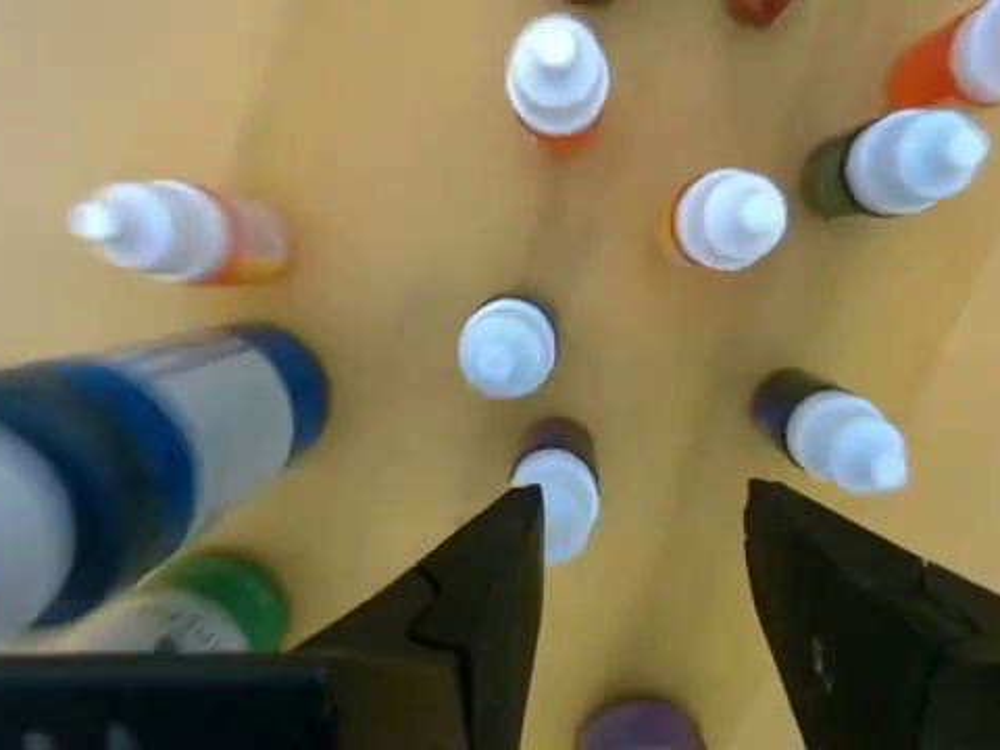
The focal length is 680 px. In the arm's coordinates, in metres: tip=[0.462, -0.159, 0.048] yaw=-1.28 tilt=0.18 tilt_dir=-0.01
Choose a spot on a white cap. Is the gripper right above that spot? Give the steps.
White cap: at (509, 340)
Where the gripper would land: (609, 428)
Gap right in the picture ≈ -0.021 m
Gap up in the picture ≈ 0.025 m
Picture right, in the arm's axes = (cos(yaw), sin(yaw)) = (cos(-1.28), sin(-1.28)) = (0.287, -0.958)
Picture up, in the arm's axes = (-sin(yaw), cos(yaw)) = (0.958, 0.287)
Move = gap right × picture right + gap up × picture up = -0.021 × (0.287, -0.958) + 0.025 × (0.958, 0.287) = (0.018, 0.027) m
Target = tip + move = (0.462, -0.159) + (0.018, 0.027) = (0.480, -0.132) m
Length of the move = √(0.018² + 0.027²) = 0.032 m
Lined up (within 0.02 m)? 0.032 ≥ 0.02, so no
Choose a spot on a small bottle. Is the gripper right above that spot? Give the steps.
Small bottle: at (180, 232)
Where the gripper would land: (609, 428)
Gap right in the picture ≈ -0.075 m
Gap up in the picture ≈ 0.042 m
Picture right, in the arm's axes = (cos(yaw), sin(yaw)) = (cos(-1.28), sin(-1.28)) = (0.287, -0.958)
Picture up, in the arm's axes = (-sin(yaw), cos(yaw)) = (0.958, 0.287)
Move = gap right × picture right + gap up × picture up = -0.075 × (0.287, -0.958) + 0.042 × (0.958, 0.287) = (0.019, 0.084) m
Target = tip + move = (0.462, -0.159) + (0.019, 0.084) = (0.481, -0.075) m
Length of the move = √(0.019² + 0.084²) = 0.086 m
Lined up (within 0.02 m)? 0.086 ≥ 0.02, so no
